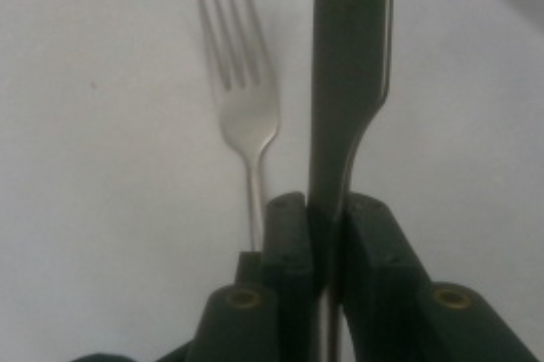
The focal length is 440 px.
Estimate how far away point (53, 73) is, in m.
0.19
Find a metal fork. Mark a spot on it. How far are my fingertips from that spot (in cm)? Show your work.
Where the fingertips would meet: pixel (319, 222), depth ≈ 11.2 cm
Metal fork: pixel (241, 69), depth ≈ 17.4 cm
Ahead = object depth − fingertip depth = 17.4 − 11.2 = 6.2 cm
Right of the fingertips ≈ -2.6 cm
Down from the fingertips ≈ -5.7 cm
Total distance = √(ahead² + right² + down²) = √(6.2² + (-2.6)² + (-5.7)²) = 8.8 cm
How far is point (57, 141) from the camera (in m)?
0.18
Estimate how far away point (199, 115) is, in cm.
17.4
